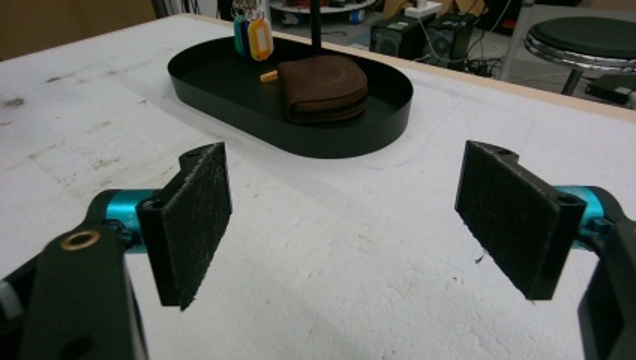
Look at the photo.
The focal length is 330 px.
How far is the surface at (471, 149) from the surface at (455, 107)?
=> Roughly 10.3 inches.
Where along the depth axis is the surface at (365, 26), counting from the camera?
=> Roughly 103.9 inches.
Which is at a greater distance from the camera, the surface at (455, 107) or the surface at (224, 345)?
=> The surface at (455, 107).
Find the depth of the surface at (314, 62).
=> Roughly 14.2 inches.
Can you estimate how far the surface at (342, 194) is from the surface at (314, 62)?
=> Roughly 7.3 inches.
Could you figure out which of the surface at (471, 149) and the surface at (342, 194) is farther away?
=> The surface at (342, 194).
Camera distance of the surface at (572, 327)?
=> Roughly 6.4 inches.
